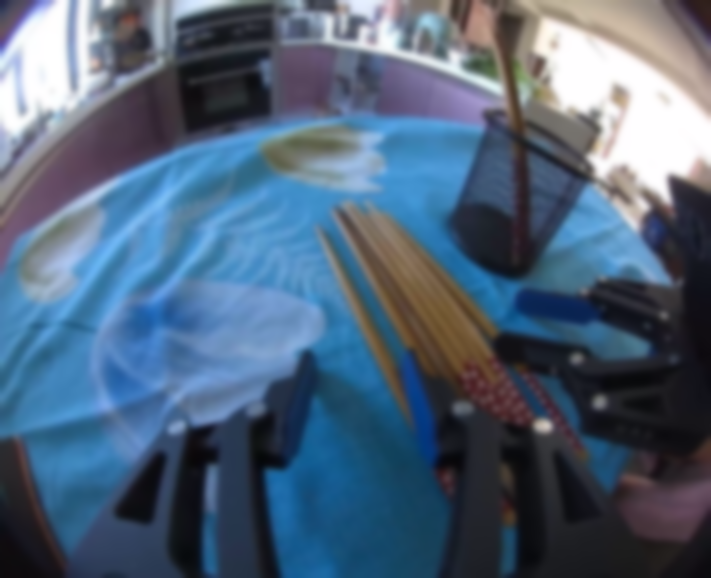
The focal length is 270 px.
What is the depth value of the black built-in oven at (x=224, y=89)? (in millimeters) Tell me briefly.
The camera is 1501 mm from the black built-in oven at (x=224, y=89).
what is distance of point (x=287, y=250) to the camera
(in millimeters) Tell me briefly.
Roughly 166 mm from the viewpoint.
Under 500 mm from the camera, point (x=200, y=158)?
yes
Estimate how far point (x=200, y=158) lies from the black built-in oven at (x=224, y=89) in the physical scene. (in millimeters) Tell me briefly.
Roughly 2100 mm in a straight line.
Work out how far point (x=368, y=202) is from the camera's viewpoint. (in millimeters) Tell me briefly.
Around 203 mm.
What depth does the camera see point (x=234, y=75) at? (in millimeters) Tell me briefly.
1439 mm.
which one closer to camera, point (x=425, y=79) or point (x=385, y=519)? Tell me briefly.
point (x=385, y=519)
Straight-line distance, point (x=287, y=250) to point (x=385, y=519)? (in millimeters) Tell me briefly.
~156 mm
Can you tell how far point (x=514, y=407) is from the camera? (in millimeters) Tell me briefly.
Around 113 mm.
